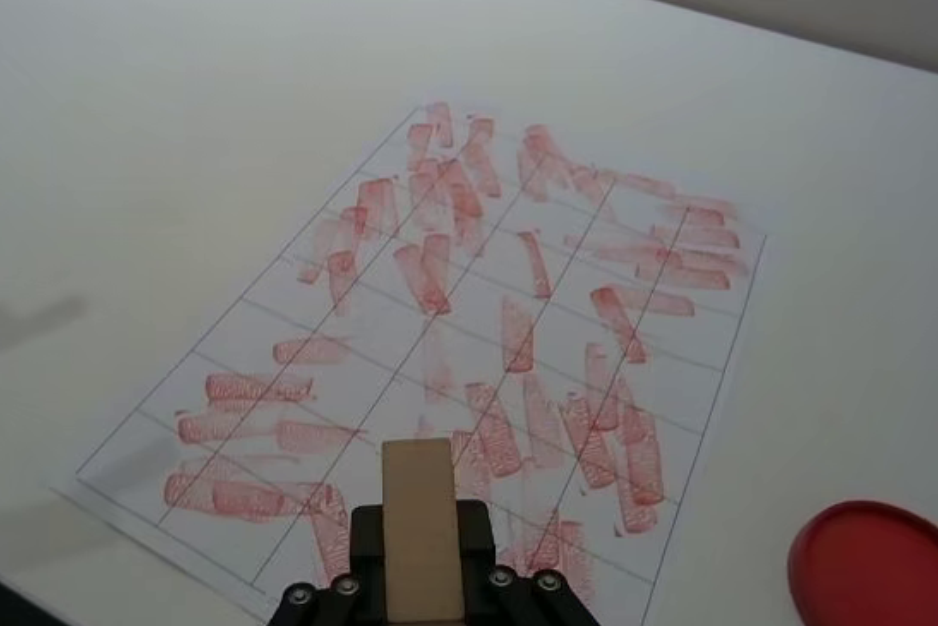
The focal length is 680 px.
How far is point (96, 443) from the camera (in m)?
0.269
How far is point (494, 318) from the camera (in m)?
0.300
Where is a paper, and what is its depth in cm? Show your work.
Position in the image: (518, 299)
Edge pixels: (224, 312), (692, 470)
Apparent size = √((692 − 224)² + (470 − 312)²) = 494 px
Real size ≈ 20.7 cm
Depth = focal length × real size / apparent size = 680 × 20.7 / 494 = 28.5 cm
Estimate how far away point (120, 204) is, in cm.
34.0
